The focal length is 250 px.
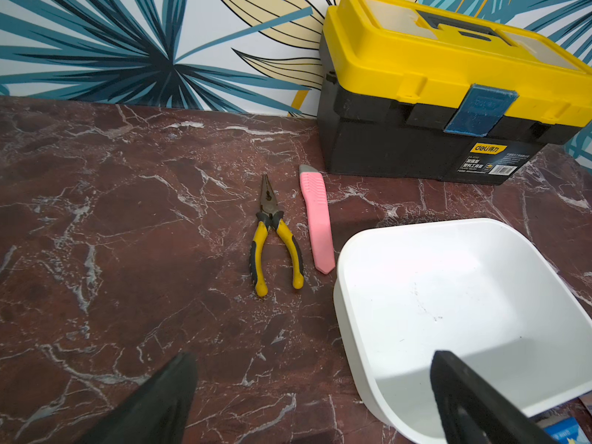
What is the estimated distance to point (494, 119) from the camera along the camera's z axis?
0.969 ft

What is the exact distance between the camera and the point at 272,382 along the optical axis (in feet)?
0.732

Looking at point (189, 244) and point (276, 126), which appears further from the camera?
point (276, 126)

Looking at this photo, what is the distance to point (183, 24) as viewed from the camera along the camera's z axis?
360mm

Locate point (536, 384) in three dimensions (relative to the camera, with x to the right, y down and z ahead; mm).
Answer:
(220, 139, 212)

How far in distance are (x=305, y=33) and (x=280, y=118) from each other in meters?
0.126

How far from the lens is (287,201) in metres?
0.340

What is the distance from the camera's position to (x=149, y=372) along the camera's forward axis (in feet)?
0.713

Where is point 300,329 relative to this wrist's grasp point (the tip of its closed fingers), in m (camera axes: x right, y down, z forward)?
(-0.001, 0.051, 0.155)

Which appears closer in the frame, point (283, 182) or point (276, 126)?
point (283, 182)

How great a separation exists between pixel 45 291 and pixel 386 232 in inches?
12.75

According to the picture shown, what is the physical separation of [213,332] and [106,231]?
0.161 metres

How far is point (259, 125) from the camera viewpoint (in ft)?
1.391

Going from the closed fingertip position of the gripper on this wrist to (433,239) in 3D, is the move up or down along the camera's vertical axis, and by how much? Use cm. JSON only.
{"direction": "up", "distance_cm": 3.1}

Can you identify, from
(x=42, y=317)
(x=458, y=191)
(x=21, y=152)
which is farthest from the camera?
(x=458, y=191)

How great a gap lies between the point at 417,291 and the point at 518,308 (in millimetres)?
125

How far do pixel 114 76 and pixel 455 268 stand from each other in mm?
556

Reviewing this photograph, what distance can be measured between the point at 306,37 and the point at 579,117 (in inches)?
15.47

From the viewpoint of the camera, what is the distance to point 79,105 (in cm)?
38.7

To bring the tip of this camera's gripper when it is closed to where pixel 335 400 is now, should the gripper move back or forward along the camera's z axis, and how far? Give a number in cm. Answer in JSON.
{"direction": "forward", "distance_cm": 12.5}

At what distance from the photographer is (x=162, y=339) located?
23.2 cm

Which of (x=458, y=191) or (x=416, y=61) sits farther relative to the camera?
(x=458, y=191)

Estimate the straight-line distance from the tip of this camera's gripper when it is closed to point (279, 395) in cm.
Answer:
15.4

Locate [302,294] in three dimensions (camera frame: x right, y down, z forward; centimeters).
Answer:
(0.9, 7.4, 27.0)

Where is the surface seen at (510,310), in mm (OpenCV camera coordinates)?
(262, 101, 285)

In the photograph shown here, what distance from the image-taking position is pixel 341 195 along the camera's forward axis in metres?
0.361

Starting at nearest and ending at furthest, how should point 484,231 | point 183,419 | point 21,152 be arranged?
point 183,419 < point 484,231 < point 21,152
